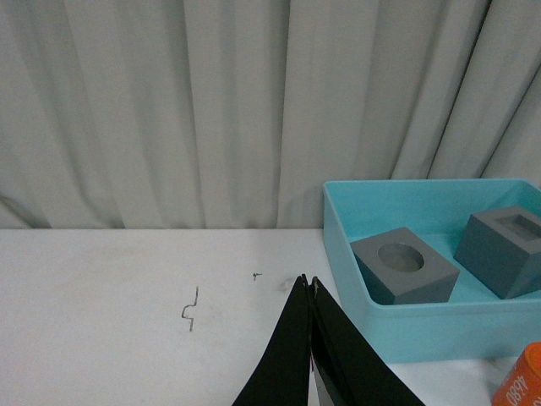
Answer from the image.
camera to the surface at (413, 381) distance pls
0.349 m.

Compute the depth of the surface at (282, 222) in camera coordinates.
0.563 m.

Give me the depth of the surface at (489, 67).
0.411 m.

